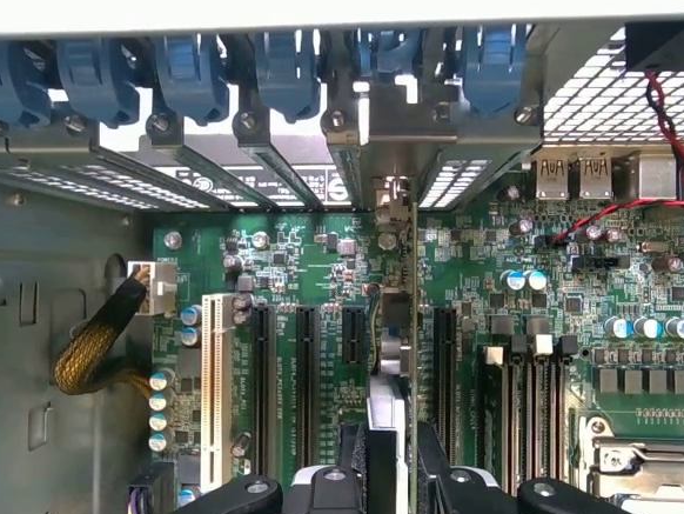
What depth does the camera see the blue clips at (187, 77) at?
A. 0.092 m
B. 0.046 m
A
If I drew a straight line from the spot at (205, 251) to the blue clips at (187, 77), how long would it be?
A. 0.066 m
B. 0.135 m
B
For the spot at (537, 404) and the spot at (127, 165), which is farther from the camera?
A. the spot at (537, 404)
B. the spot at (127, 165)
A
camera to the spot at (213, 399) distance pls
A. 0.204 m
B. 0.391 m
A
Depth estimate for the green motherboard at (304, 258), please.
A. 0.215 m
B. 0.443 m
A
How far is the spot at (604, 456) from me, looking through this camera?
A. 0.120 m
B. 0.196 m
B
